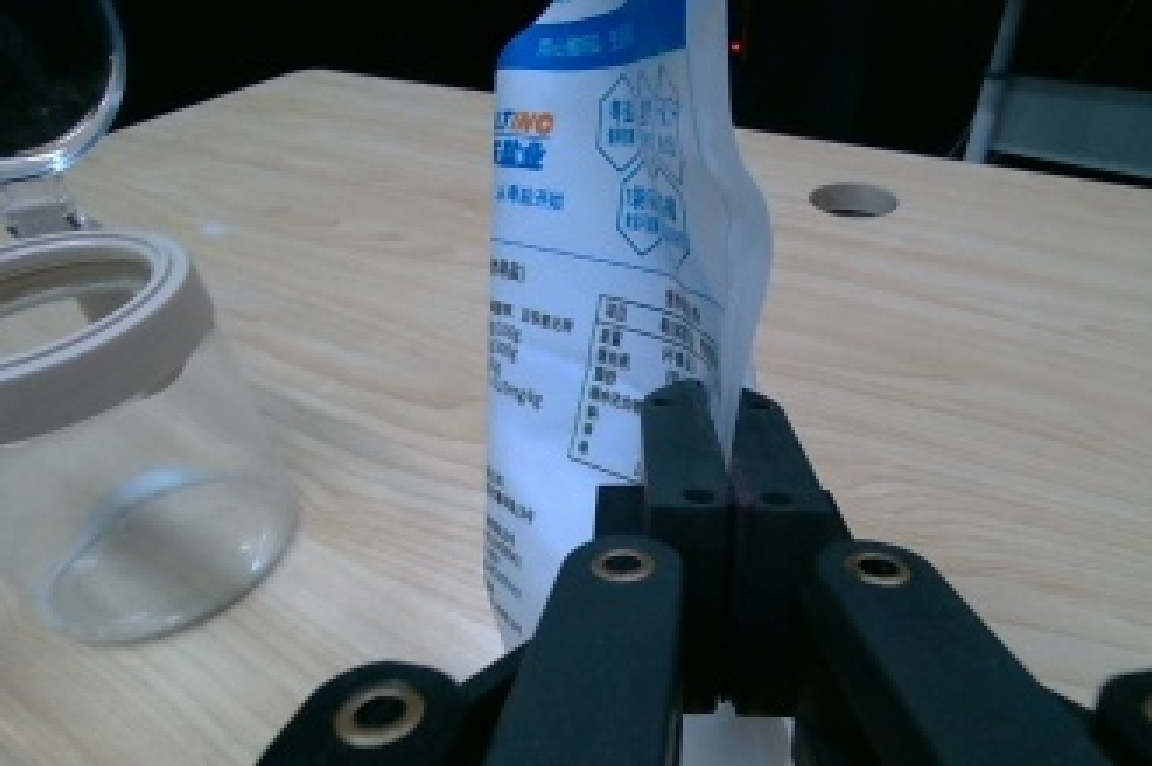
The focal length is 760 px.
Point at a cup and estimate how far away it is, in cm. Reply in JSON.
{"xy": [89, 452], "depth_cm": 18.0}
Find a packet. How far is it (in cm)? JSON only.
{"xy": [632, 246], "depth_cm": 11.5}
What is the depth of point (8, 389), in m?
0.162
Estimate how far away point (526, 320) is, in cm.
12.7
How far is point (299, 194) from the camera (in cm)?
47.4
